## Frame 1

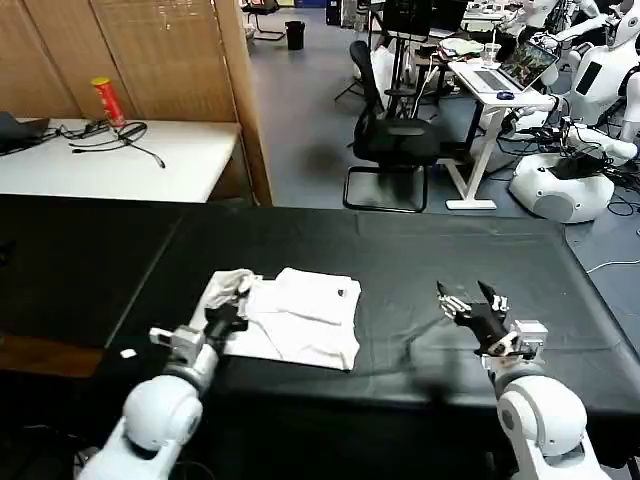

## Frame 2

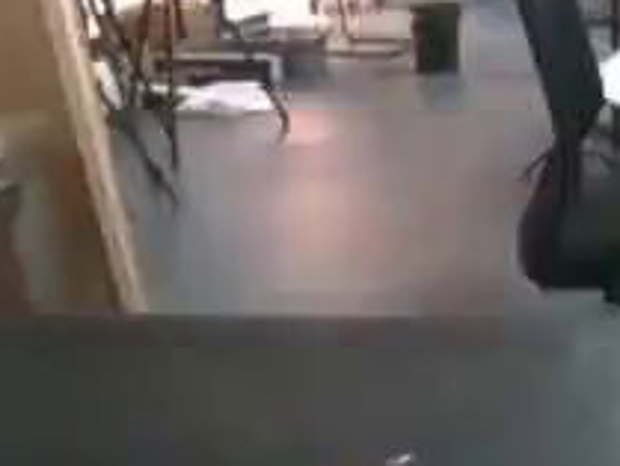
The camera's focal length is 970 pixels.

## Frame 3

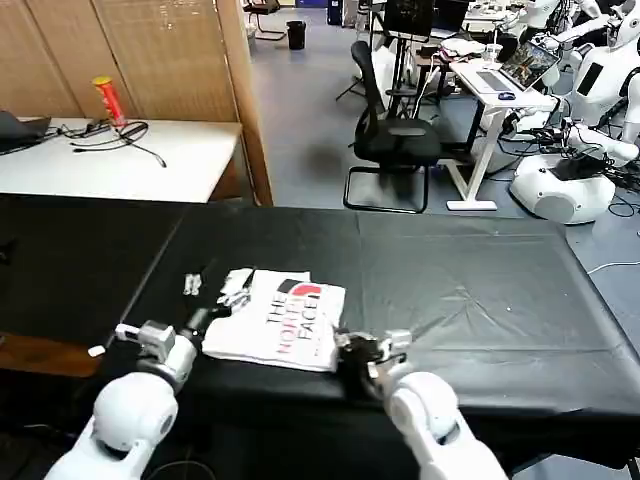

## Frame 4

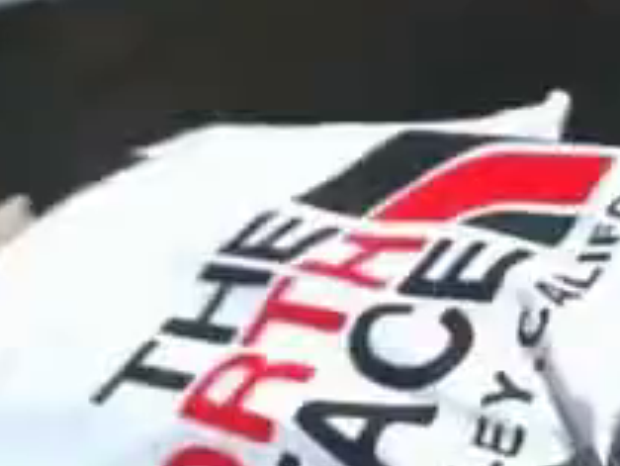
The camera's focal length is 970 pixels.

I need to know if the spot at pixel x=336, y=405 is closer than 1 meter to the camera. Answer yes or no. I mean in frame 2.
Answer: Yes
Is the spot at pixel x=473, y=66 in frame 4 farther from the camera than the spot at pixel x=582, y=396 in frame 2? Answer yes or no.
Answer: No
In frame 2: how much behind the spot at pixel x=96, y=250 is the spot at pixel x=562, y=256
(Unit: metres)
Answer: 0.3
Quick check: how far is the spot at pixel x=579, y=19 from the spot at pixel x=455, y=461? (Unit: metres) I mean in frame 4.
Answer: 0.3
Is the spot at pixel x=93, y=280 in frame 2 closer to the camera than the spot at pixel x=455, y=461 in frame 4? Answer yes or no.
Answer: No
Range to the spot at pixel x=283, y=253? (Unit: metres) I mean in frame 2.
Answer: 3.2
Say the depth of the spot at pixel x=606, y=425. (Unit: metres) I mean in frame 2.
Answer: 0.5
